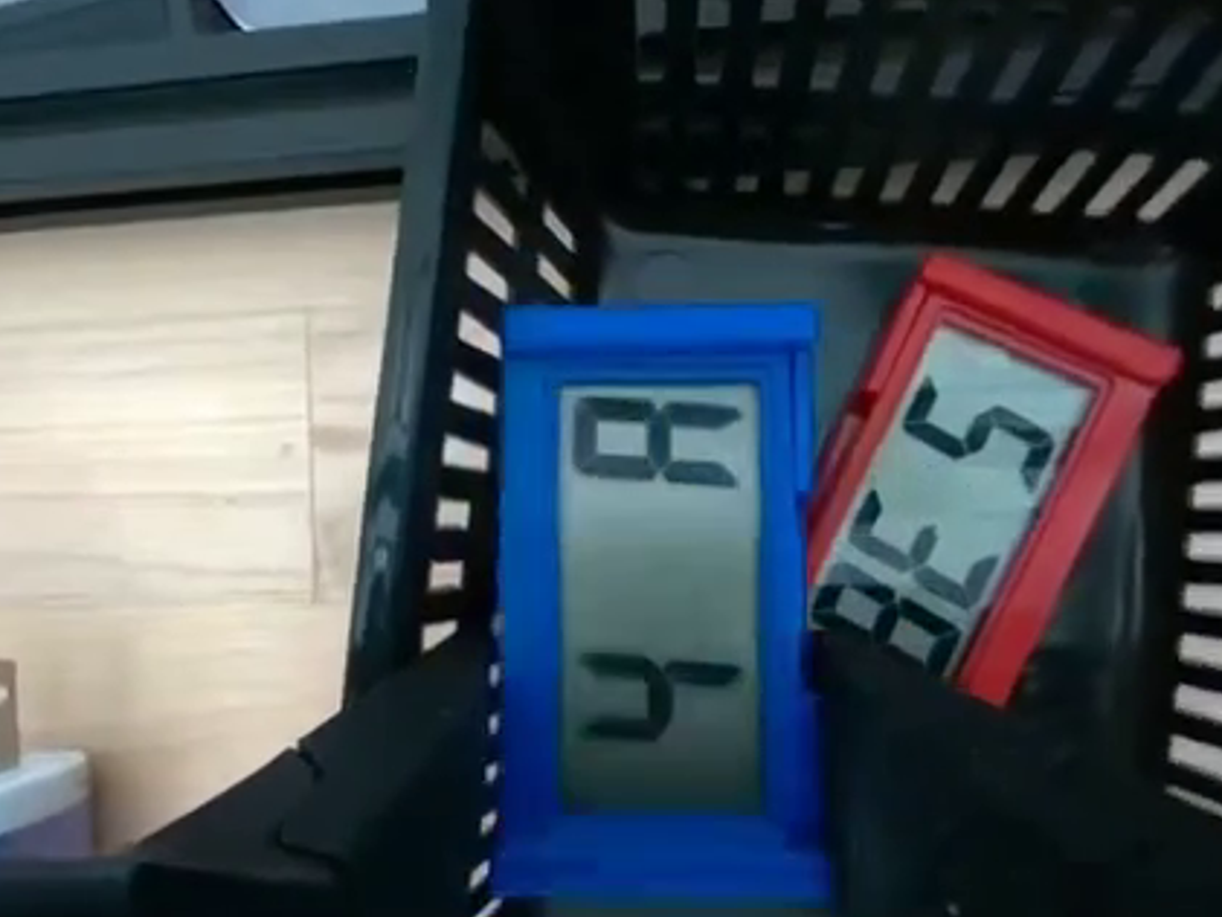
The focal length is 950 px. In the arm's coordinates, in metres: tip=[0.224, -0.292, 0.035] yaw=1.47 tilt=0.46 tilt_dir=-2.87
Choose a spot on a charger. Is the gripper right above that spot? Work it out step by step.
Charger: pixel (1, 805)
Going straight down, the gripper lands at: (645, 665)
Error right in the picture ≈ -0.091 m
Error up in the picture ≈ -0.022 m
Picture right, in the arm's axes = (cos(yaw), sin(yaw)) = (cos(1.47), sin(1.47)) = (0.101, 0.995)
Picture up, in the arm's axes = (-sin(yaw), cos(yaw)) = (-0.995, 0.101)
Move = error right · picture right + error up · picture up = -0.091 · (0.101, 0.995) + (-0.022) · (-0.995, 0.101) = (0.013, -0.093) m
New position = tip + move = (0.224, -0.292) + (0.013, -0.093) = (0.237, -0.385) m
Distance to move = √(0.013² + (-0.093)²) = 0.094 m
Lined up (within 0.02 m)? 0.094 ≥ 0.02, so no
